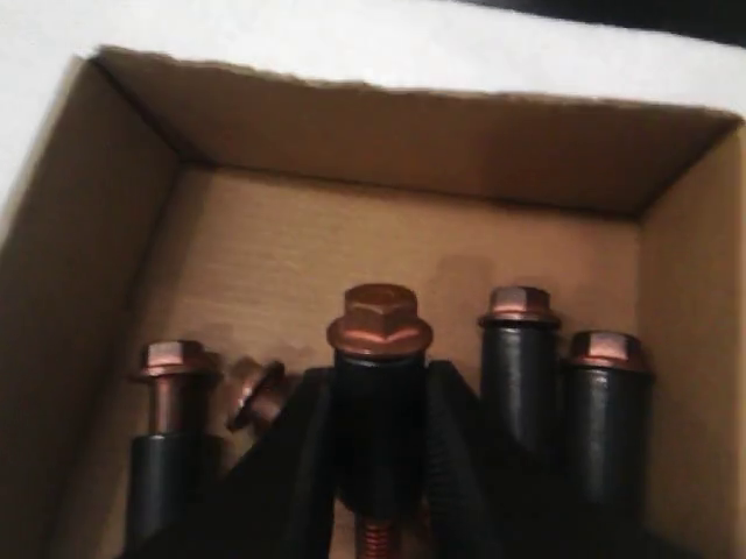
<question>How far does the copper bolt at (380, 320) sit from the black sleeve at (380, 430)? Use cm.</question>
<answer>2.0</answer>
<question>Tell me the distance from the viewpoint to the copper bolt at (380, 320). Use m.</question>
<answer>0.096</answer>
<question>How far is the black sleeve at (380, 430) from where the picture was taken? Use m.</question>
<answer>0.100</answer>
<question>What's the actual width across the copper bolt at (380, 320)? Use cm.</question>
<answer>1.7</answer>
